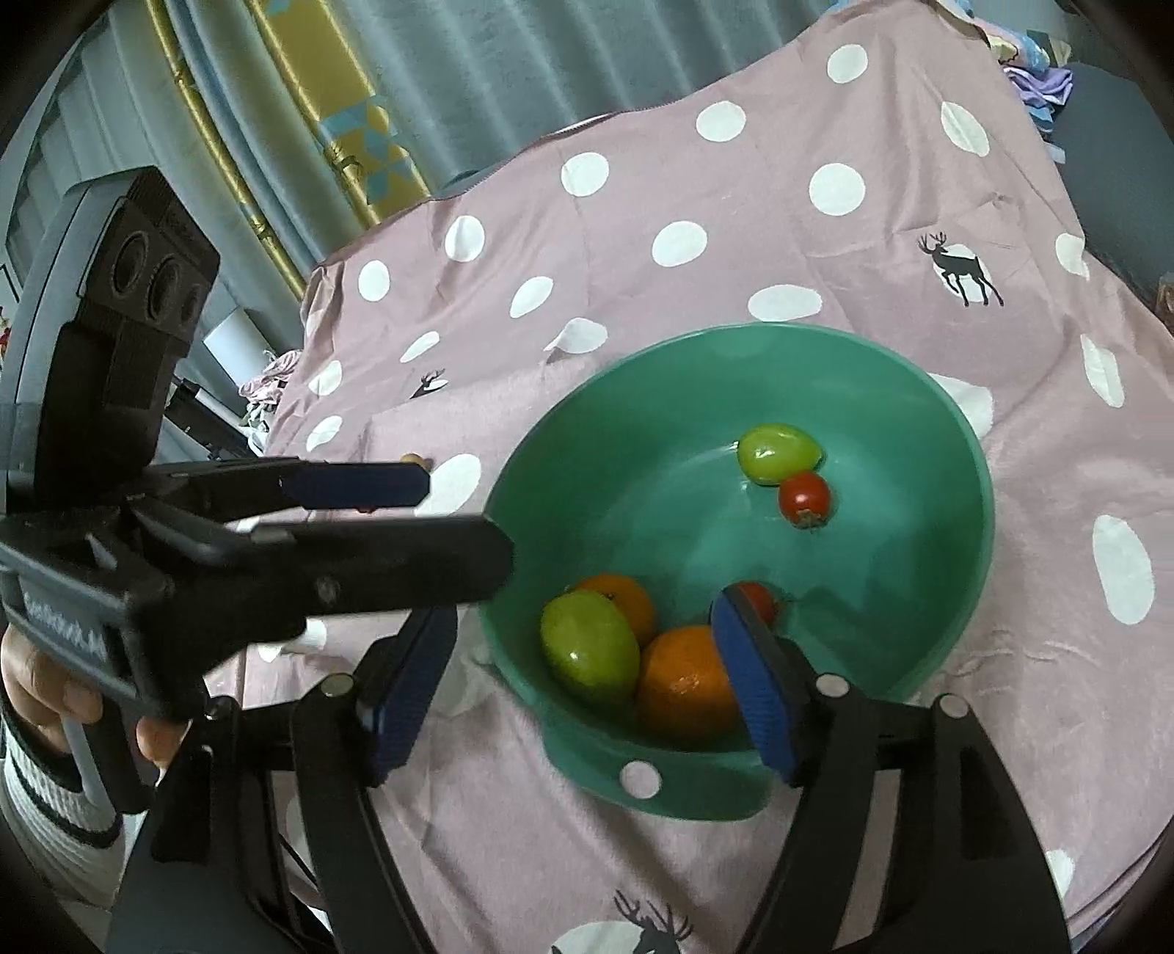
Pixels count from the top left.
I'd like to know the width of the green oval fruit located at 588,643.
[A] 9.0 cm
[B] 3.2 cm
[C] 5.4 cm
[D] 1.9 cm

B

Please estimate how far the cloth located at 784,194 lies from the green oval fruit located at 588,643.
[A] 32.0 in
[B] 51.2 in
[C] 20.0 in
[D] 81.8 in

C

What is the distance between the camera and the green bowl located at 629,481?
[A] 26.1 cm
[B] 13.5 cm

A

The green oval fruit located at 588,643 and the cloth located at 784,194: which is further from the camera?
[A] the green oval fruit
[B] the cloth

B

